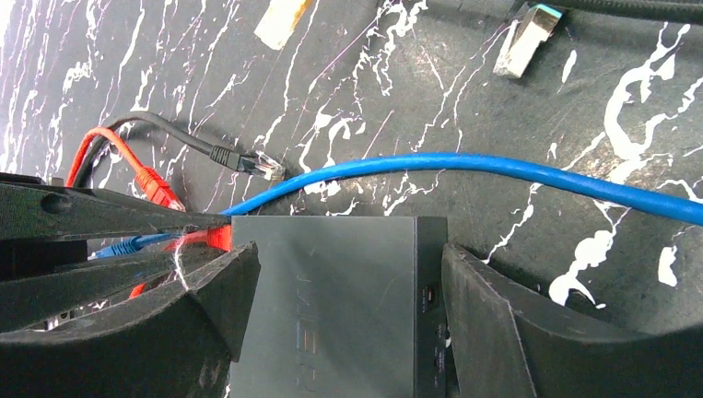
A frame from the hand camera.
As for the surface at (402, 367) and the surface at (450, 96), the farther away is the surface at (450, 96).
Measured from the camera, the surface at (267, 204) is 215 millimetres away.
From the lens, the surface at (629, 297) is about 116 millimetres away.
The distance from the camera to the surface at (443, 108) is 156 millimetres.
